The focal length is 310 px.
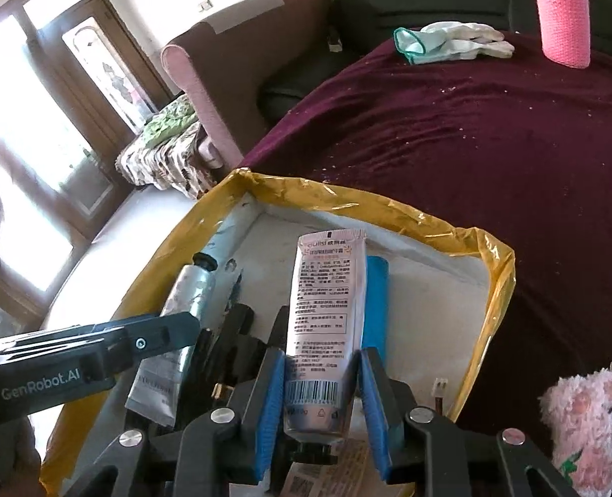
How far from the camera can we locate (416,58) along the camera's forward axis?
34.0 centimetres

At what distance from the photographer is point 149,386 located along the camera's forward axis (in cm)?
14.7

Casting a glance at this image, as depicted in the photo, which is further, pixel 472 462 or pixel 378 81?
pixel 378 81

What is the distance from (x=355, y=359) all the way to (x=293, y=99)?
120.5 centimetres

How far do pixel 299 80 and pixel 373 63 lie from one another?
2.923ft

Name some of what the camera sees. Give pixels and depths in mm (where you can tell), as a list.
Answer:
- blue block (376,301): 149 mm
- plush toy (597,432)
- maroon-covered worktop (537,161): 183 mm
- pink tube (323,312): 129 mm

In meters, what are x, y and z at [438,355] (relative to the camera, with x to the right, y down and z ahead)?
(0.064, 0.050, 0.132)

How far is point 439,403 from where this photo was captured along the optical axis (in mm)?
117

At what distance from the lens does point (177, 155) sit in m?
1.543

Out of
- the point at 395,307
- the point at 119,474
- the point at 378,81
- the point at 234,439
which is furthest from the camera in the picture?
the point at 378,81

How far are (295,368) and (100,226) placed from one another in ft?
9.884

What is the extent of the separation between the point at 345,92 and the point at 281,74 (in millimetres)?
1074

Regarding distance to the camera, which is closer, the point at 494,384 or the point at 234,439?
the point at 234,439

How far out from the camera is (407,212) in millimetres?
147

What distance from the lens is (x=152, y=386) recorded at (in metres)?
0.147

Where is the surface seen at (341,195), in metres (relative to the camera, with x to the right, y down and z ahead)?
(0.019, -0.029, 0.167)

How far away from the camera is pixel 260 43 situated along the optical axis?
1107 mm

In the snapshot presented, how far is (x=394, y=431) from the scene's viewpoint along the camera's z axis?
0.221 feet
